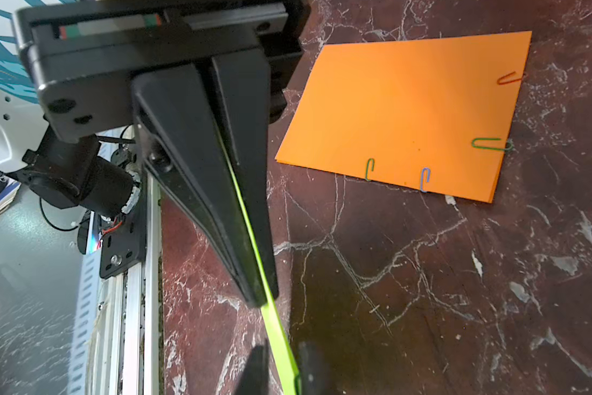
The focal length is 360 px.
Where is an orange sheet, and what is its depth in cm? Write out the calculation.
Position in the image: (399, 103)
Opposite edges: (309, 78), (512, 117)
Size in pixels = √((512 - 309)² + (117 - 78)²) = 207 px
True size ≈ 20.9 cm
Depth = focal length · true size / size in pixels = 360 · 20.9 / 207 = 36.3 cm
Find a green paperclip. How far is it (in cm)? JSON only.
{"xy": [507, 148], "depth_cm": 27.5}
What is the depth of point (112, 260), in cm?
44.7
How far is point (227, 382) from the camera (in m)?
0.314
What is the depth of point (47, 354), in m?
0.450
